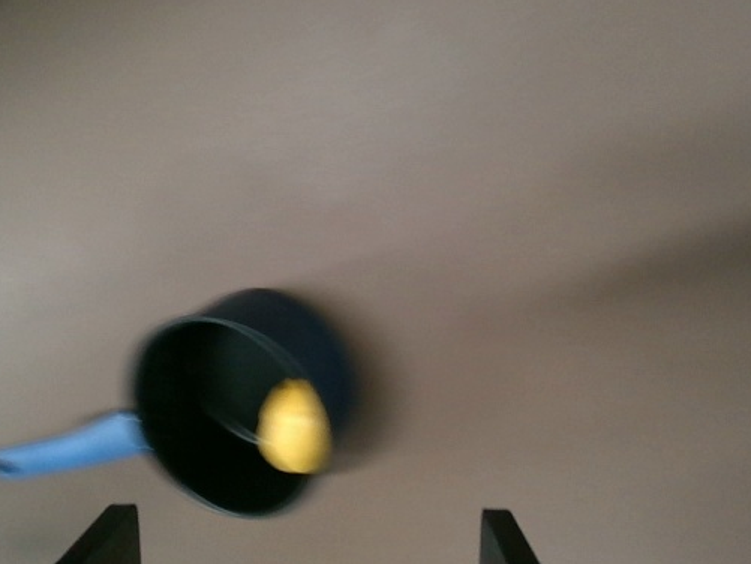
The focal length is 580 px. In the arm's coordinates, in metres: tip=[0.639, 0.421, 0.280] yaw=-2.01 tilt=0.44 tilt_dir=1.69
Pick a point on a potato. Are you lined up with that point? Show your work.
Potato: at (296, 426)
Going straight down, the gripper lands at: (482, 265)
Offset right in the image: about -0.124 m
Offset up in the image: about -0.122 m
Image right, in the arm's axes = (cos(yaw), sin(yaw)) = (cos(-2.01), sin(-2.01)) = (-0.425, -0.905)
Image up, in the arm's axes = (-sin(yaw), cos(yaw)) = (0.905, -0.425)
Move = offset right * image right + offset up * image up = -0.124 * (-0.425, -0.905) + (-0.122) * (0.905, -0.425) = (-0.058, 0.164) m
Target = tip + move = (0.639, 0.421) + (-0.058, 0.164) = (0.581, 0.585) m
Length of the move = sqrt((-0.058)^2 + 0.164^2) = 0.174 m
Lined up (within 0.02 m)? 0.174 >= 0.02, so no
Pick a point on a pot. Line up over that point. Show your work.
Pot: at (242, 399)
Going straight down, the gripper lands at: (482, 265)
Offset right in the image: about -0.201 m
Offset up in the image: about -0.137 m
Image right, in the arm's axes = (cos(yaw), sin(yaw)) = (cos(-2.01), sin(-2.01)) = (-0.425, -0.905)
Image up, in the arm's axes = (-sin(yaw), cos(yaw)) = (0.905, -0.425)
Move = offset right * image right + offset up * image up = -0.201 * (-0.425, -0.905) + (-0.137) * (0.905, -0.425) = (-0.039, 0.240) m
Target = tip + move = (0.639, 0.421) + (-0.039, 0.240) = (0.600, 0.661) m
Length of the move = sqrt((-0.039)^2 + 0.240^2) = 0.243 m
Lined up before the move (within 0.02 m)? 0.243 >= 0.02, so no
